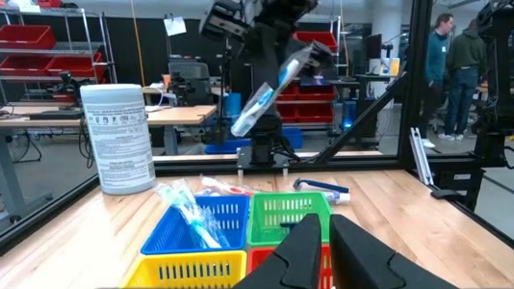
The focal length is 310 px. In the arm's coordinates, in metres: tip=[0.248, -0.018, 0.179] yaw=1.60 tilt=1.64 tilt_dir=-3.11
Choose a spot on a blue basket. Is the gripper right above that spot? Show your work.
Blue basket: at (171, 240)
Going straight down, the gripper lands: below the picture
Gap right in the picture ≈ -0.170 m
Gap up in the picture ≈ 0.259 m
Picture right, in the arm's axes = (cos(yaw), sin(yaw)) = (cos(1.60), sin(1.60)) = (-0.029, 1.000)
Picture up, in the arm's axes = (-sin(yaw), cos(yaw)) = (-1.000, -0.029)
Move = gap right · picture right + gap up · picture up = -0.170 · (-0.029, 1.000) + 0.259 · (-1.000, -0.029) = (-0.254, -0.178) m
Goal = tip + move = (0.248, -0.018) + (-0.254, -0.178) = (-0.006, -0.196) m
Distance to move = √((-0.254)² + (-0.178)²) = 0.310 m
Lined up (within 0.02 m)? 0.310 ≥ 0.02, so no
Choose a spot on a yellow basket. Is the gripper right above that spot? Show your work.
Yellow basket: at (212, 270)
Going straight down, the gripper lands: below the picture
Gap right in the picture ≈ -0.100 m
Gap up in the picture ≈ 0.193 m
Picture right, in the arm's axes = (cos(yaw), sin(yaw)) = (cos(1.60), sin(1.60)) = (-0.029, 1.000)
Picture up, in the arm's axes = (-sin(yaw), cos(yaw)) = (-1.000, -0.029)
Move = gap right · picture right + gap up · picture up = -0.100 · (-0.029, 1.000) + 0.193 · (-1.000, -0.029) = (-0.190, -0.106) m
Goal = tip + move = (0.248, -0.018) + (-0.190, -0.106) = (0.058, -0.124) m
Distance to move = √((-0.190)² + (-0.106)²) = 0.218 m
Lined up (within 0.02 m)? 0.218 ≥ 0.02, so no
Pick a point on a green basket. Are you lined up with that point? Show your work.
Green basket: at (278, 207)
Going straight down, the gripper lands: below the picture
Gap right in the picture ≈ -0.039 m
Gap up in the picture ≈ 0.362 m
Picture right, in the arm's axes = (cos(yaw), sin(yaw)) = (cos(1.60), sin(1.60)) = (-0.029, 1.000)
Picture up, in the arm's axes = (-sin(yaw), cos(yaw)) = (-1.000, -0.029)
Move = gap right · picture right + gap up · picture up = -0.039 · (-0.029, 1.000) + 0.362 · (-1.000, -0.029) = (-0.361, -0.049) m
Goal = tip + move = (0.248, -0.018) + (-0.361, -0.049) = (-0.113, -0.067) m
Distance to move = √((-0.361)² + (-0.049)²) = 0.364 m
Lined up (within 0.02 m)? 0.364 ≥ 0.02, so no
